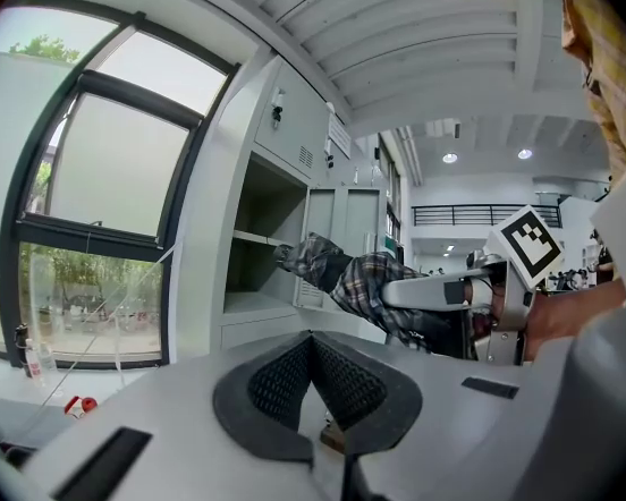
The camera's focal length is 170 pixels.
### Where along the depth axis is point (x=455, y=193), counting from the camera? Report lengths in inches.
approximately 195.0 in

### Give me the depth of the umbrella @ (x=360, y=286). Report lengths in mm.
approximately 180 mm

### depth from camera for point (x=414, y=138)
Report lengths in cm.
approximately 430.4 cm

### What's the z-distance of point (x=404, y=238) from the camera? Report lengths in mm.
approximately 5383 mm

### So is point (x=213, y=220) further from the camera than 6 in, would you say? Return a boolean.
true

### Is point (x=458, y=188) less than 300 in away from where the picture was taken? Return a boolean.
true

